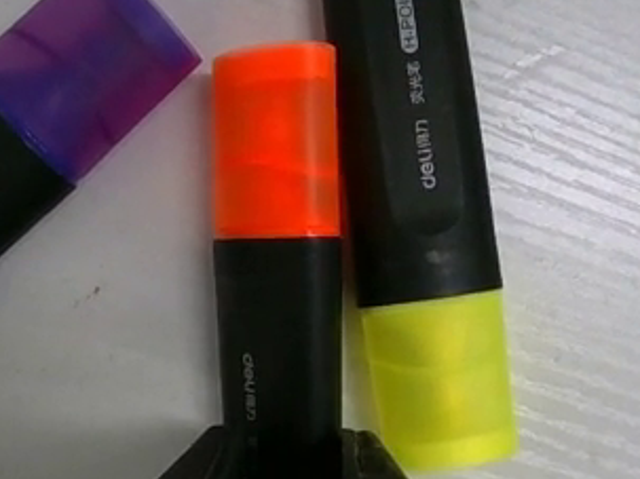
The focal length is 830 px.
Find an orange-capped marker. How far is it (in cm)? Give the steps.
Location: (277, 169)
Endpoints: (220, 342), (338, 340)
Span in the image = √((338 − 220)² + (342 − 340)²) = 118 px
Actual span ≈ 2.1 cm
Distance = focal length × actual span ÷ span in the image = 830 × 2.1 ÷ 118 = 14.8 cm
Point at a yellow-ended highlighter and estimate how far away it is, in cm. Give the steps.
Location: (412, 155)
Endpoints: (348, 188), (484, 169)
Span in the image = √((484 − 348)² + (188 − 169)²) = 137 px
Actual span ≈ 2.5 cm
Distance = focal length × actual span ÷ span in the image = 830 × 2.5 ÷ 137 = 15.1 cm
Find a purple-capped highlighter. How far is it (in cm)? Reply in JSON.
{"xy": [1, 144], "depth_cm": 13.9}
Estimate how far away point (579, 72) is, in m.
0.162
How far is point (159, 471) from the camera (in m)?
0.162
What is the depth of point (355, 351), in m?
0.163
